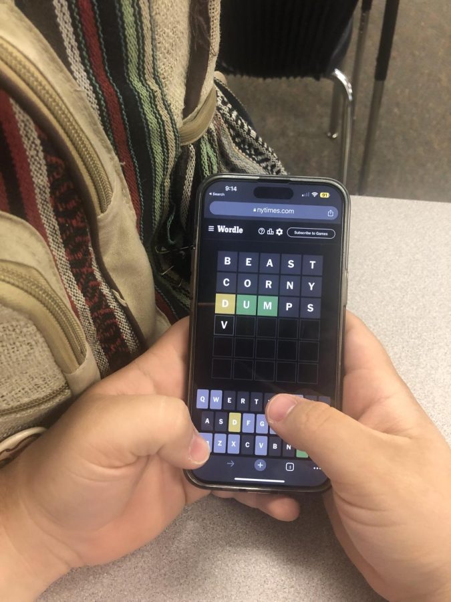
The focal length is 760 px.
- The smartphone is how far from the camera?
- 364 mm
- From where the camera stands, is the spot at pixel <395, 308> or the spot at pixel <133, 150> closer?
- the spot at pixel <133, 150>
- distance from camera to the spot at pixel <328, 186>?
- 368 mm
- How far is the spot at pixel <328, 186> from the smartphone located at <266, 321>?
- 72 mm
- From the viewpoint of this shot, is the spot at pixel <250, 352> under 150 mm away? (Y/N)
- N
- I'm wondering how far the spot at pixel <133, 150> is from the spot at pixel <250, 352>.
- 113 mm
